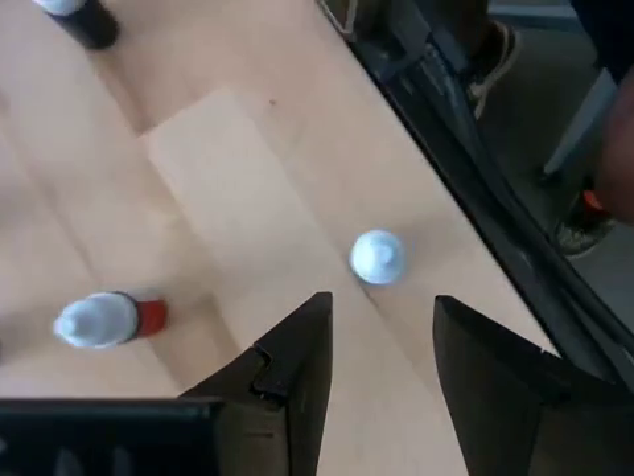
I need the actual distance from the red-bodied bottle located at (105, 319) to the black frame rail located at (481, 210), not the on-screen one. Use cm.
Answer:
14.0
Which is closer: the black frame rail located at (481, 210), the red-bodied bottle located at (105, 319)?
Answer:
red-bodied bottle
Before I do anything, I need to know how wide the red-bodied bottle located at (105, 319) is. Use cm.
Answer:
1.7
